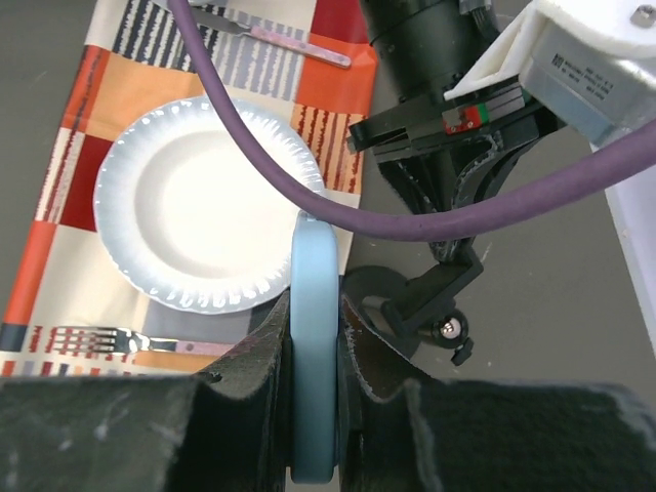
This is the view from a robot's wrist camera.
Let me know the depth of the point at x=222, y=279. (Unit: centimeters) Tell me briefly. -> 37.3 cm from the camera.
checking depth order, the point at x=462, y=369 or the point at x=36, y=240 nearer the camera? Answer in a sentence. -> That would be the point at x=36, y=240.
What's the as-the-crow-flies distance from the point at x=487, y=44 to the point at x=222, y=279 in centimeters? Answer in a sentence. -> They're about 28.5 cm apart.
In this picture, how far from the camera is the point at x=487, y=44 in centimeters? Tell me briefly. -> Looks like 17.4 cm.
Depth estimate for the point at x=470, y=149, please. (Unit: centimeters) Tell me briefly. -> Somewhere near 17.2 cm.
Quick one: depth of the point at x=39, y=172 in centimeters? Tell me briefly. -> 38.1 cm, roughly.
